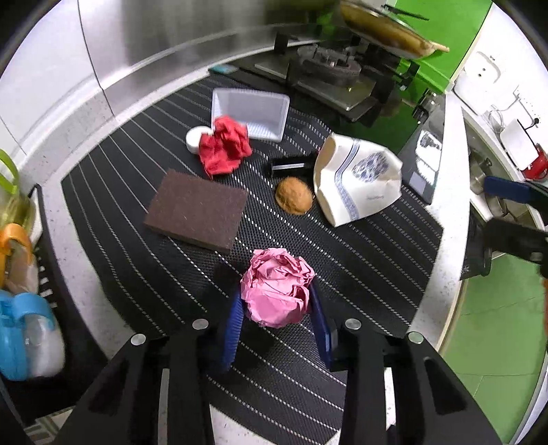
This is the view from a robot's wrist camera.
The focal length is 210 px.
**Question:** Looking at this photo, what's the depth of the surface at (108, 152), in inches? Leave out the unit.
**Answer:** 8.1

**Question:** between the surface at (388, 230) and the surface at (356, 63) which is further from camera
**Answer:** surface at (356, 63)

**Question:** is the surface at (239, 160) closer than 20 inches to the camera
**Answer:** Yes.

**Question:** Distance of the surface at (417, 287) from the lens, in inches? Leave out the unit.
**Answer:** 6.9

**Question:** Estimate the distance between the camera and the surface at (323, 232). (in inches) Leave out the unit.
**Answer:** 7.4

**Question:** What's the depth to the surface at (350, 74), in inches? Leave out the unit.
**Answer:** 10.9

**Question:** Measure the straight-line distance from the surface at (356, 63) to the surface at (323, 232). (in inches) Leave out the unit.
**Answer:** 13.6

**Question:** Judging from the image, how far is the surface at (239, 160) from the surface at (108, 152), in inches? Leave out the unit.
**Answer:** 7.4

